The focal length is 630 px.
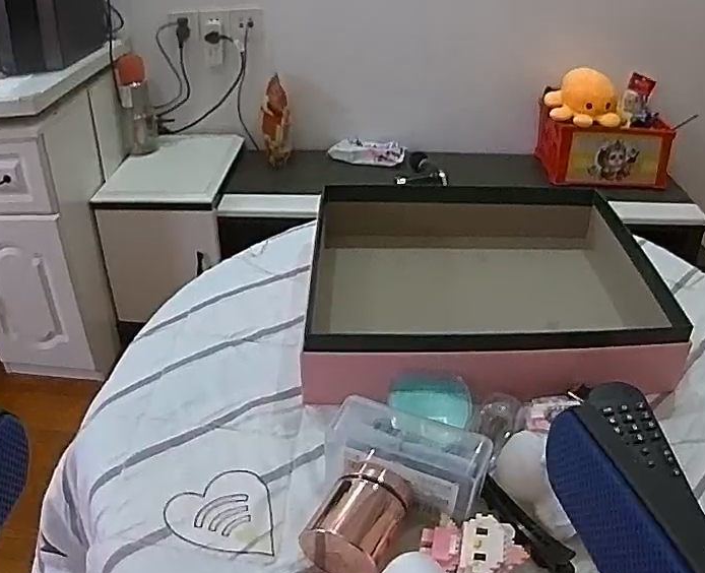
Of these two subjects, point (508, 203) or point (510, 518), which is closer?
point (510, 518)

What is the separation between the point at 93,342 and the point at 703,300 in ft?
4.31

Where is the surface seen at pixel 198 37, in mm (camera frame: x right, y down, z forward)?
(-393, -646, 1499)

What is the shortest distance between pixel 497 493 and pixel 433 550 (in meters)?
0.06

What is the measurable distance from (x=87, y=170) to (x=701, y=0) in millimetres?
1674

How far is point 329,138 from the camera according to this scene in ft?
5.42

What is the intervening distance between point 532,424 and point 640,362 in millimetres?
100

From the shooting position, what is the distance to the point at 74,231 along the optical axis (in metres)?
1.29

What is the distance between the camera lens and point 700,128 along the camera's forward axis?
160.8 centimetres

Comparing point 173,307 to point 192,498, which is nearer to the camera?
point 192,498

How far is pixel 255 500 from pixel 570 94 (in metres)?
1.33

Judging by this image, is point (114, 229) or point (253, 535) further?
point (114, 229)

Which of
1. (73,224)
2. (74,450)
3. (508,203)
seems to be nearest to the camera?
(74,450)

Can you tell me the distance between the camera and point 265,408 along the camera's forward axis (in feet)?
1.39

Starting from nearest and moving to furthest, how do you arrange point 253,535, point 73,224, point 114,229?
point 253,535 < point 73,224 < point 114,229

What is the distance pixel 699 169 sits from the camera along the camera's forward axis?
167.3 centimetres

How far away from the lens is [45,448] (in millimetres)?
1261

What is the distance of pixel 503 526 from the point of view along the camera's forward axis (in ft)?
1.08

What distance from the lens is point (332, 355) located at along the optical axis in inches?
16.20

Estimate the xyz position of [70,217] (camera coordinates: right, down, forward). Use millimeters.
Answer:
(-614, -144, 1266)

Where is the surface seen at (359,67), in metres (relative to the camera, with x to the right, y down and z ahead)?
(0.024, -0.563, 1.550)

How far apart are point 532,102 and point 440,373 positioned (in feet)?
4.47

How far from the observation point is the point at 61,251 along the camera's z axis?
1.25 metres
